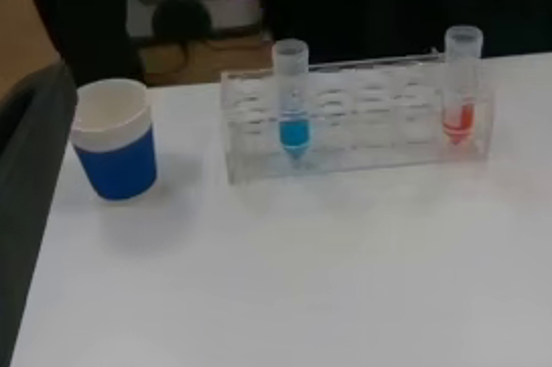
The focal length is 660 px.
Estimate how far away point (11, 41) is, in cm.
237.0
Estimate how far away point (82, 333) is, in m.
0.47
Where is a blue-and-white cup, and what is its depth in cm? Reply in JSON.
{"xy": [114, 147], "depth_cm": 53.4}
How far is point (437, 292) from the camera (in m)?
0.48
